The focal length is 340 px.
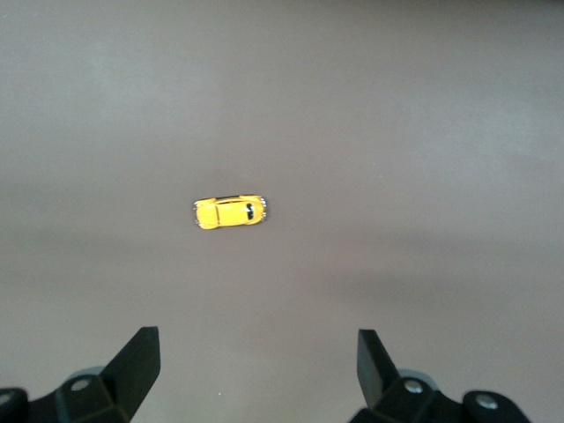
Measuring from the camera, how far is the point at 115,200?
551mm

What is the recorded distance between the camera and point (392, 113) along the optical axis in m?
0.525

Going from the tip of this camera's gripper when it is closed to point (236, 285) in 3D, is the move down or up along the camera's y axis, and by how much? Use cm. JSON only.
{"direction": "down", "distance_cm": 6.4}

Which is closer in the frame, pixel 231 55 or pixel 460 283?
pixel 231 55

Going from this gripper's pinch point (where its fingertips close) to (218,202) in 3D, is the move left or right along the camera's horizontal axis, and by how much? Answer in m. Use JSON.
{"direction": "left", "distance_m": 0.090}

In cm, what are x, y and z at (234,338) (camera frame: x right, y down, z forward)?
(-8.6, 22.0, 59.5)

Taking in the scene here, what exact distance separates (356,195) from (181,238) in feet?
0.963

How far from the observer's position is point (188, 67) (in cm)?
51.3

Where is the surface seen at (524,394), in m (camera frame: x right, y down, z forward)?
(0.433, 0.326, 0.608)

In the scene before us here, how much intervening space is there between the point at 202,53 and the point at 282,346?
49.7 cm

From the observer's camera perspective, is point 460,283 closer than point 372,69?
No

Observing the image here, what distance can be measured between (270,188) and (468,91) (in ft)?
1.115

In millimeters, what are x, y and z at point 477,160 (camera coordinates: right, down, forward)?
(306, -83, 537)

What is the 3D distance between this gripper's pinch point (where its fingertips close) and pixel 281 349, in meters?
0.470

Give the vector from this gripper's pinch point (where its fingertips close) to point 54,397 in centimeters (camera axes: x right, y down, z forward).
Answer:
(-6.0, -0.3, -6.0)

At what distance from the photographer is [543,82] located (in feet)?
1.692

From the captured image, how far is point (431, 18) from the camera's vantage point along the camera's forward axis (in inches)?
19.67

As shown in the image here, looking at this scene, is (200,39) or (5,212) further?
(5,212)

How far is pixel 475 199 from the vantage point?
1.799 feet

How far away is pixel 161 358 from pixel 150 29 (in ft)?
1.775

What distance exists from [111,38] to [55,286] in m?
0.417

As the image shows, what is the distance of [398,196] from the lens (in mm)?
548

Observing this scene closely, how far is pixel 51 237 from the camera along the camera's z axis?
0.562 metres

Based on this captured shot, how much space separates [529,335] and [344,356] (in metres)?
0.324

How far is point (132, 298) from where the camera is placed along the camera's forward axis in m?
0.582
